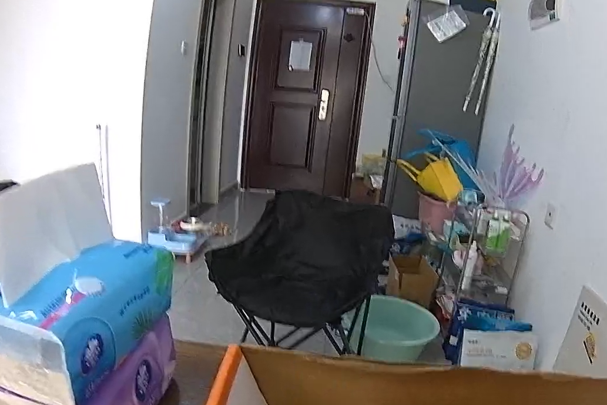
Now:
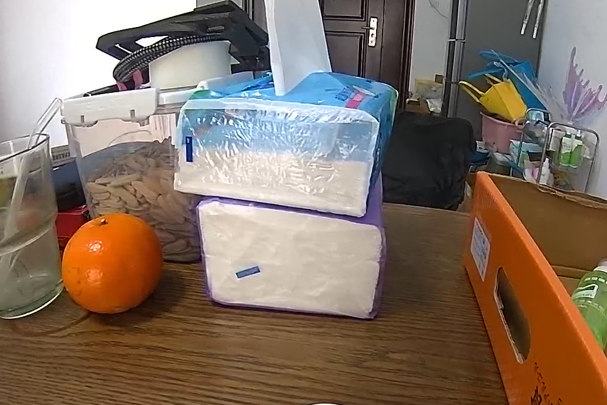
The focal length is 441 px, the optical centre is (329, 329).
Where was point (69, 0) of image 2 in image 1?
[29, 57]
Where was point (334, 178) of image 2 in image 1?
[49, 383]
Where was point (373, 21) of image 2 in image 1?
[325, 94]
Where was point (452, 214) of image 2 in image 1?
hidden
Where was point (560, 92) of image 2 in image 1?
[496, 170]
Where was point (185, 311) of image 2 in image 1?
out of view
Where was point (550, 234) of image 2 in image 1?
[325, 399]
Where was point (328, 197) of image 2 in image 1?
[50, 396]
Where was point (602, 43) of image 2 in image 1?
[538, 120]
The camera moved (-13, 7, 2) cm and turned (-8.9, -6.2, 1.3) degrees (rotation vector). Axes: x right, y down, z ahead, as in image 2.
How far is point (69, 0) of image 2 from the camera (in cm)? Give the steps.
In image 1: (29, 57)
Lens distortion: too large to triangulate
Depth ≈ 175.2 cm
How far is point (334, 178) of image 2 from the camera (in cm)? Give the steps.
In image 1: (49, 383)
Lens distortion: too large to triangulate
Depth ≈ 19.8 cm
